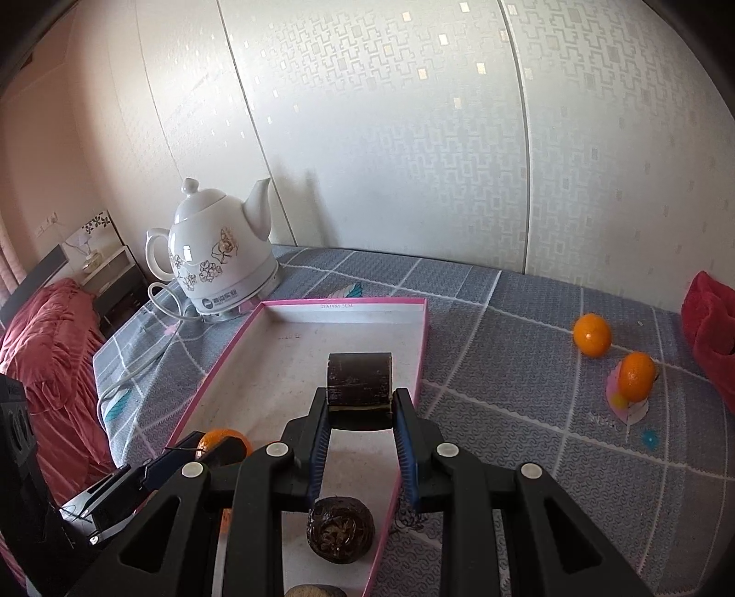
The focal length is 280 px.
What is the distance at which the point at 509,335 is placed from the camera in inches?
9.17

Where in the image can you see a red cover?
(51, 349)

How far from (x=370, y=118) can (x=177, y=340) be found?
37.6cm

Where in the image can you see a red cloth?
[710, 331]

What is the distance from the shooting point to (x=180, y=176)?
1.903ft

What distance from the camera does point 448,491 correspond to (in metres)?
0.064

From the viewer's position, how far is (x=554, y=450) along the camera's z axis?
5.78 inches

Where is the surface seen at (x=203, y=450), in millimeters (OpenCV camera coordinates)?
(-102, 84, 148)

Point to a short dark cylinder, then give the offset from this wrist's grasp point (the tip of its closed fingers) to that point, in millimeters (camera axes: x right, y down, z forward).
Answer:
(359, 379), offset (-2, -13, -18)

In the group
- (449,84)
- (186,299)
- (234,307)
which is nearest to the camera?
(449,84)

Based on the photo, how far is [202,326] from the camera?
37.1 centimetres

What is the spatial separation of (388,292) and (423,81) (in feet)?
0.813

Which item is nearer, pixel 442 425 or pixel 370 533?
pixel 370 533

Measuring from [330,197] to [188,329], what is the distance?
28.8 centimetres

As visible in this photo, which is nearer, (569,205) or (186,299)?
(569,205)

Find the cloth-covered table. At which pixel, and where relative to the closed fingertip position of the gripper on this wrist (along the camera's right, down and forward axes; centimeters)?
(506, 368), offset (11.9, 0.3, 8.1)

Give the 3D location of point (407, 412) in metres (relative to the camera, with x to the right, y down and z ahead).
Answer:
(0.017, 0.034, 0.101)

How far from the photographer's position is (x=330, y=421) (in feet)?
0.368

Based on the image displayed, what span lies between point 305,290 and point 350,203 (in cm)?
14.2

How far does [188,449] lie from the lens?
142mm

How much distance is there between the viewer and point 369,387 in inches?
4.32

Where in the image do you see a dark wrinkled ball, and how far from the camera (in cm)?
(340, 528), 12.7 cm
